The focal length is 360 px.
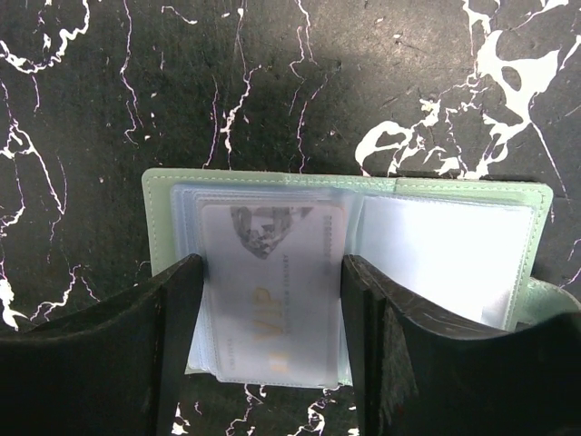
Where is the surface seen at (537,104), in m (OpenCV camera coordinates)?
(0.087, -0.041, 0.125)

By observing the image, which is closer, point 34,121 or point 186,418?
point 34,121

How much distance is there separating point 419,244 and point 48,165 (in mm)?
158

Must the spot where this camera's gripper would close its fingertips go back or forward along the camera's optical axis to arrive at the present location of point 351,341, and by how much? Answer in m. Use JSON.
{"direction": "back", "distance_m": 0.029}

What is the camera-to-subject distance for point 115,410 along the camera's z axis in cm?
6.8

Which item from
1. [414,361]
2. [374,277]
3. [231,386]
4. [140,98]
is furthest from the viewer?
[231,386]

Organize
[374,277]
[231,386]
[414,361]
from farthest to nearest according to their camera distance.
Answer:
[231,386], [374,277], [414,361]

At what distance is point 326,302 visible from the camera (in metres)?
0.145

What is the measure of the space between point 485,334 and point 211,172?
113mm

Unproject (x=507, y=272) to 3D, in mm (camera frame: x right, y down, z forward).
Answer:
(88, 21, 144)

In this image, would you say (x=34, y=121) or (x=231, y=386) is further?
(x=231, y=386)

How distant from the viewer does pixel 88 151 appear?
0.146 meters

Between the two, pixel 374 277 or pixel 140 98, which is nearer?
pixel 374 277

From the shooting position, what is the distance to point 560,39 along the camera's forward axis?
11.7 centimetres

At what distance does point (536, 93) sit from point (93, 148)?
0.169 meters

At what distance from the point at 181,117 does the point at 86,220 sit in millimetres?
66

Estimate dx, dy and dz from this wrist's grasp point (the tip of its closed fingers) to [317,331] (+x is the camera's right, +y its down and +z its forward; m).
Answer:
(0.019, 0.030, 0.002)

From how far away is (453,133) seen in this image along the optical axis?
0.131 m

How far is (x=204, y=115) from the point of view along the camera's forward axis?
0.137 metres

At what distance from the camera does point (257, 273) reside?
0.466 feet

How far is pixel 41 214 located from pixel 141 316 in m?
0.112

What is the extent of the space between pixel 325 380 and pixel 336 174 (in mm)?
94

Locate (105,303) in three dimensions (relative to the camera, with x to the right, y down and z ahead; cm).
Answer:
(-4.7, 2.1, 8.9)

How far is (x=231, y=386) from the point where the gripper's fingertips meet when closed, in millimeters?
84

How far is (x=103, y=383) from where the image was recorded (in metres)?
0.061

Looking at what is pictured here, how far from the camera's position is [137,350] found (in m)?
0.075

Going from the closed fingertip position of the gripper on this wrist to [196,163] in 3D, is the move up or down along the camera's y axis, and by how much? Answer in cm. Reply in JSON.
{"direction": "up", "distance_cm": 4.0}
